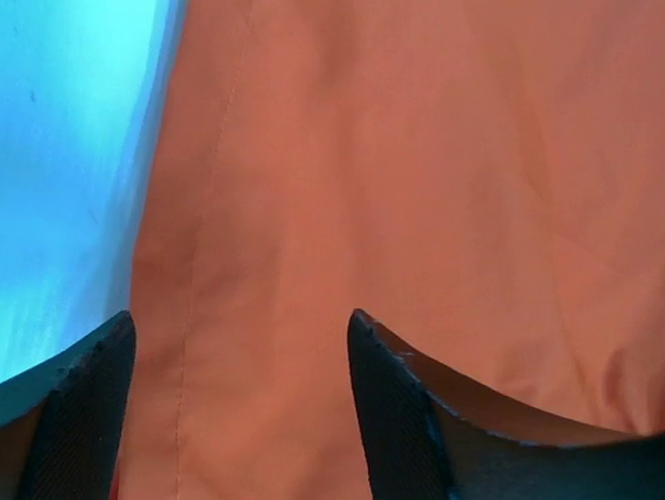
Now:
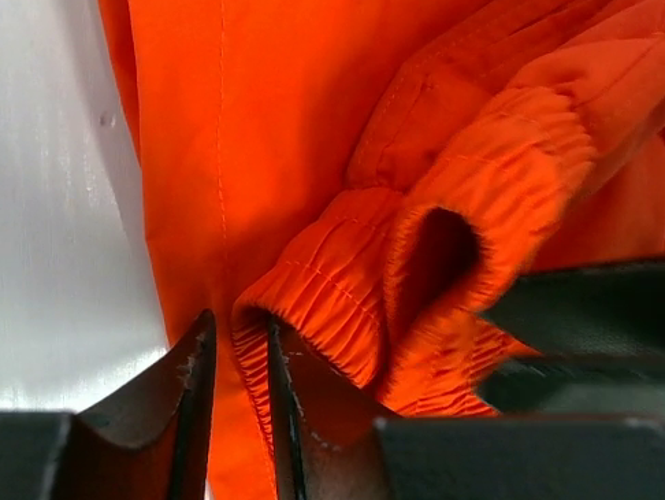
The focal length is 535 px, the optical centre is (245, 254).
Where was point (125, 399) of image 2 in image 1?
on the gripper
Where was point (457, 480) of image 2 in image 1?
on the gripper
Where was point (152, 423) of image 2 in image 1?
on the gripper
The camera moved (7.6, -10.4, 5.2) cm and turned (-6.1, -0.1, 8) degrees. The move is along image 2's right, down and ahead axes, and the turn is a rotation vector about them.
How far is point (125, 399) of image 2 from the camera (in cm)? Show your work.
Same point in image 1: it moves with the camera, so can't triangulate
Depth ≈ 8.6 cm
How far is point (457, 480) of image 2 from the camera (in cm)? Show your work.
Same point in image 1: it moves with the camera, so can't triangulate
Depth ≈ 3.1 cm
